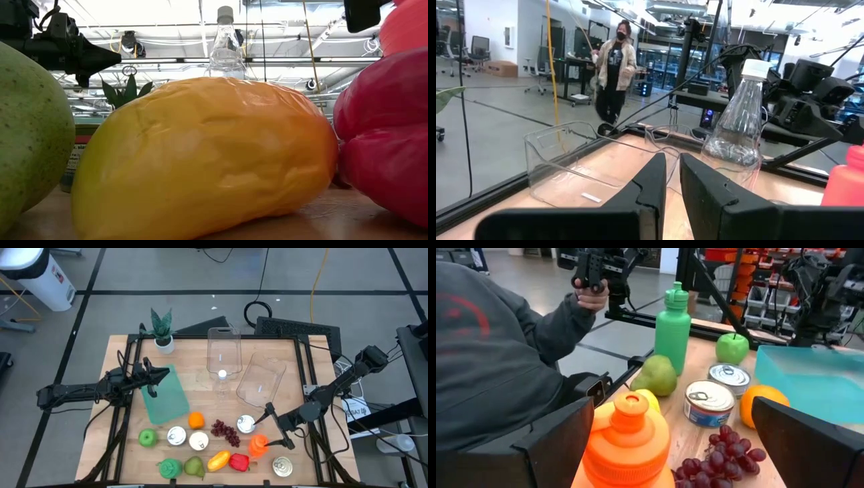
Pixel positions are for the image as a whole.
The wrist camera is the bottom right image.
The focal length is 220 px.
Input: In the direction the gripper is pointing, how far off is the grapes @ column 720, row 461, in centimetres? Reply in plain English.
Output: Something like 10.6 centimeters.
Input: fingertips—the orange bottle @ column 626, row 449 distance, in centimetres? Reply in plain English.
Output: Estimated at 3.3 centimeters.
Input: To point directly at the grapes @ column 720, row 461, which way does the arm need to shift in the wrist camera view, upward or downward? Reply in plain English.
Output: Go down to aim at the grapes @ column 720, row 461.
